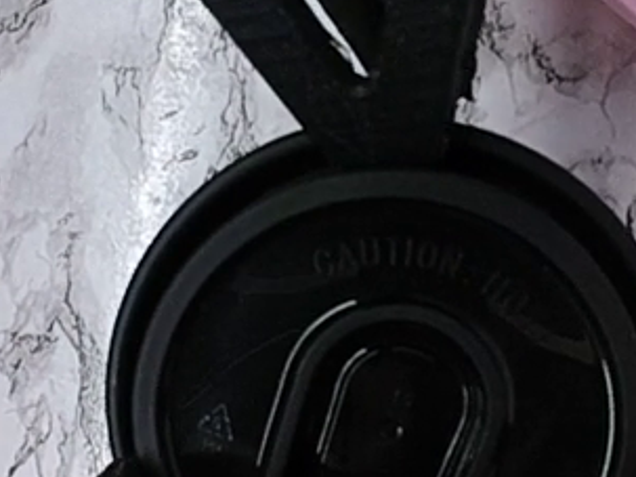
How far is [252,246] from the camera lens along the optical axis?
0.314 ft

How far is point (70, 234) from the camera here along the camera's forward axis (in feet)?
0.752

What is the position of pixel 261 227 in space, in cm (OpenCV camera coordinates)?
(-0.7, -0.1, 9.5)

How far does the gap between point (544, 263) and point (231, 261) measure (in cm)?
4.1

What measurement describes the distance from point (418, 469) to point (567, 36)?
166 millimetres

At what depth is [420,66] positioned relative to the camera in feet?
0.285

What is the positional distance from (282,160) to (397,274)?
0.078 ft

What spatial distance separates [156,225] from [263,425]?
140mm

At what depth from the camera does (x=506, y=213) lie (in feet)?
0.298

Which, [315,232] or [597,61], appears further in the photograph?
[597,61]

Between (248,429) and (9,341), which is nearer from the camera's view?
(248,429)

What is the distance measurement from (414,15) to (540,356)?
0.151 ft

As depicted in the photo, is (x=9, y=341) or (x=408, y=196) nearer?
(x=408, y=196)

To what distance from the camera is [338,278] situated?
0.094 meters

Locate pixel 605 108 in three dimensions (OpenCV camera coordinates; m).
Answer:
(0.089, -0.039, 0.209)

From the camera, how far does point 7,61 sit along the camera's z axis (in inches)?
9.33

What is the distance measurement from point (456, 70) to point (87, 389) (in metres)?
0.181

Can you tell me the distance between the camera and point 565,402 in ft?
0.293

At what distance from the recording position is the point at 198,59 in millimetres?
227

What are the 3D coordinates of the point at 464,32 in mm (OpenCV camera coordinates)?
(17, -24, 82)

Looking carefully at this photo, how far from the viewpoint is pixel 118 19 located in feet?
0.761
